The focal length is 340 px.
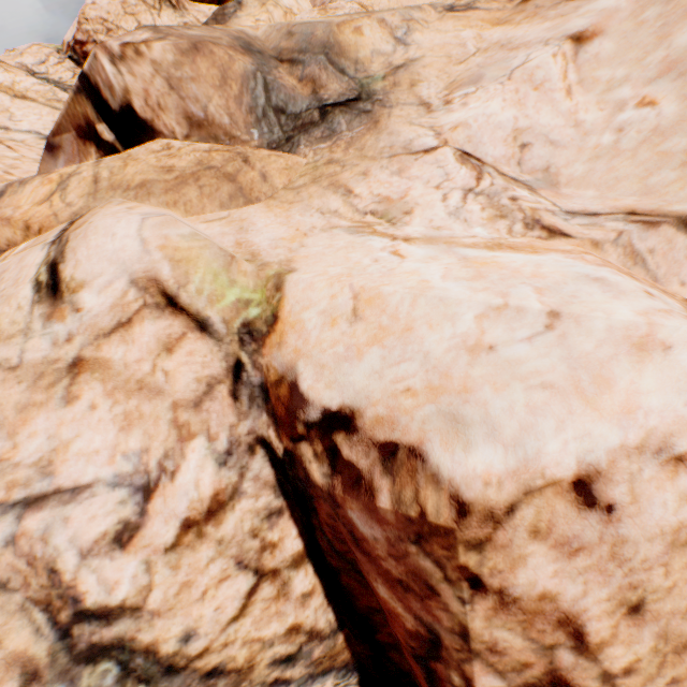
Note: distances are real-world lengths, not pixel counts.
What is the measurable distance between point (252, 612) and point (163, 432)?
2918 millimetres

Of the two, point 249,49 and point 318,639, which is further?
point 249,49

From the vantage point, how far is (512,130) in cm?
695

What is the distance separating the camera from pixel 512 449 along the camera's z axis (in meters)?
3.09

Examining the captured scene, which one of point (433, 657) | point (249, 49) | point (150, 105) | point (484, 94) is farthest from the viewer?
point (249, 49)

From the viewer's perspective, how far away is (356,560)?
4598mm

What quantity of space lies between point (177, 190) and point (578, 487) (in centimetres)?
903

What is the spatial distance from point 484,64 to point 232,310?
856cm

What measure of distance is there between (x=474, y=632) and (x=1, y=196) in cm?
1175

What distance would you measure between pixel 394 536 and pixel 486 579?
3.00 feet

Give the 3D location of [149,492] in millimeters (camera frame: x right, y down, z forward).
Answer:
(-2626, 2015, 4656)

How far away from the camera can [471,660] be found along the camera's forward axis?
3.49 m

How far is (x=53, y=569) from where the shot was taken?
4180 mm

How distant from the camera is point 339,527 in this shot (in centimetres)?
445

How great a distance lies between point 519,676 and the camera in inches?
135

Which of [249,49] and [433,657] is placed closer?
[433,657]

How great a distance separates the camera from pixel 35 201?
7699 millimetres

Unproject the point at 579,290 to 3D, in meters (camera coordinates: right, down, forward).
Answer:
(2.49, -0.56, 3.63)

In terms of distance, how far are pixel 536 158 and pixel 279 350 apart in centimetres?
622

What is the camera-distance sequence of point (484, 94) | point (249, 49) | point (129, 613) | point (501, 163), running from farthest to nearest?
point (249, 49)
point (484, 94)
point (501, 163)
point (129, 613)

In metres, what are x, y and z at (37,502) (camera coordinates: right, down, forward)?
(-3.83, 1.99, 4.29)

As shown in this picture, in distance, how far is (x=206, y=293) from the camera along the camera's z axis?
17.1 ft
